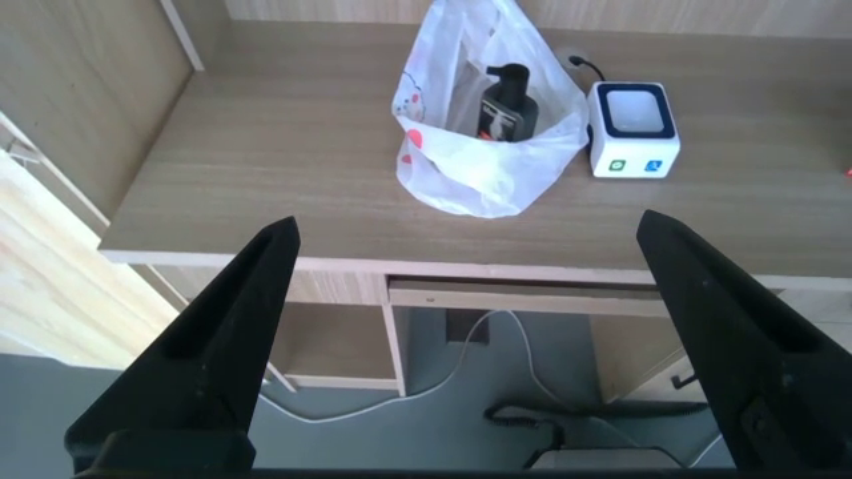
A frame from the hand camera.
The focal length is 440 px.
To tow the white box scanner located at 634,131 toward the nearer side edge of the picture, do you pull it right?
yes
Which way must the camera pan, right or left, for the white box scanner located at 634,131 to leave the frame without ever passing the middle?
left
